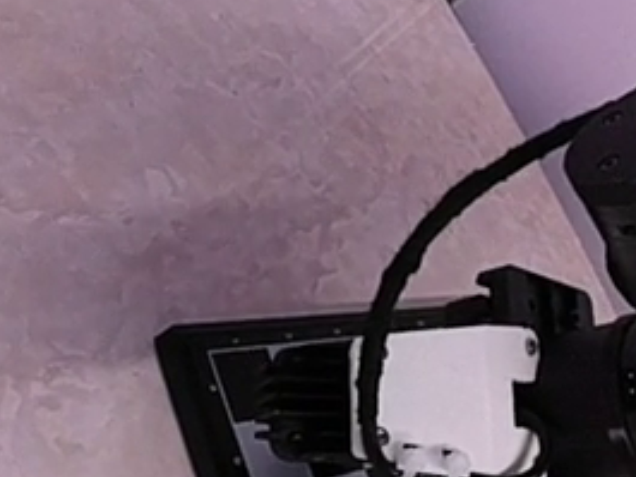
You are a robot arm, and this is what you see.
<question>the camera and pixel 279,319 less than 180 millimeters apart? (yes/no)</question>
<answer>no</answer>
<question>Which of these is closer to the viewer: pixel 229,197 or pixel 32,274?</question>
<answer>pixel 32,274</answer>
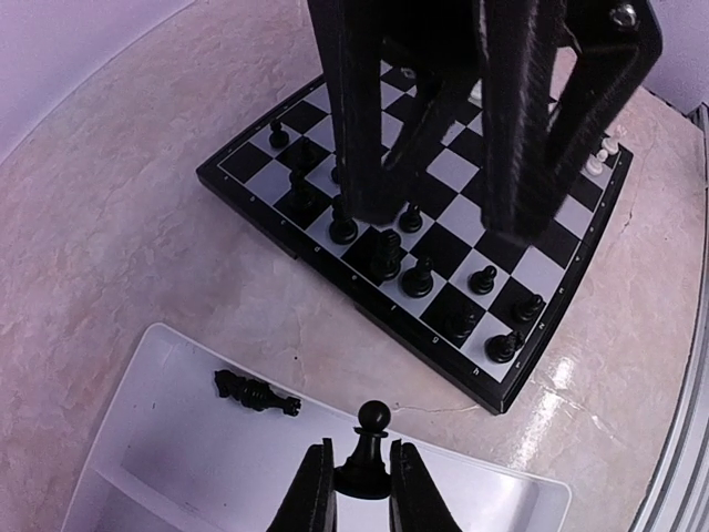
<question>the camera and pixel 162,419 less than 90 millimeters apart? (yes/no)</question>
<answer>no</answer>
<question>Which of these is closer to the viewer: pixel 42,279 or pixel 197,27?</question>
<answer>pixel 42,279</answer>
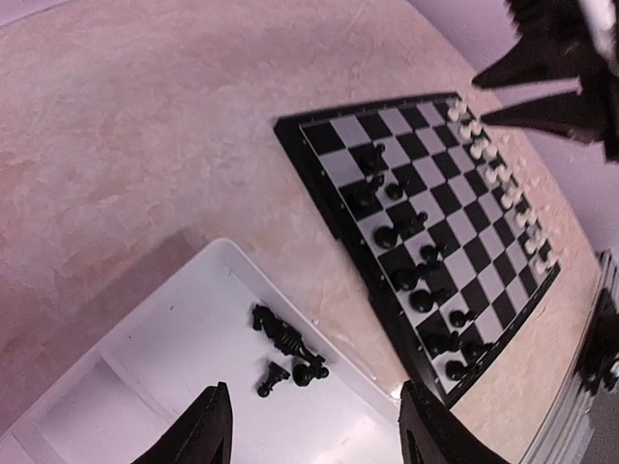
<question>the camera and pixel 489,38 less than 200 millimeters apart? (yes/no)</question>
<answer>no</answer>
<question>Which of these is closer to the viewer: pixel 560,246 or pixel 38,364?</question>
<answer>pixel 38,364</answer>
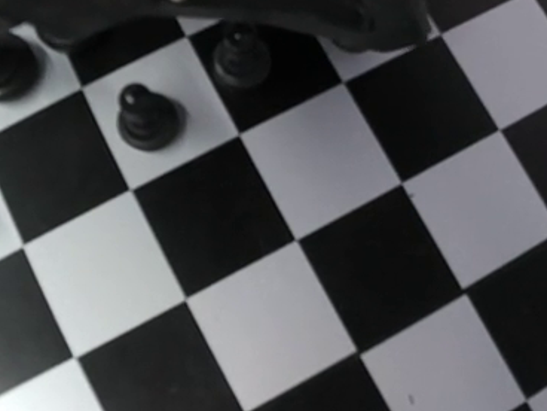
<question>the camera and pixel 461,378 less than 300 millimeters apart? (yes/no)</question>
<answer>yes</answer>
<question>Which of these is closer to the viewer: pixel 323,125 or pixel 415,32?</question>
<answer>pixel 415,32</answer>
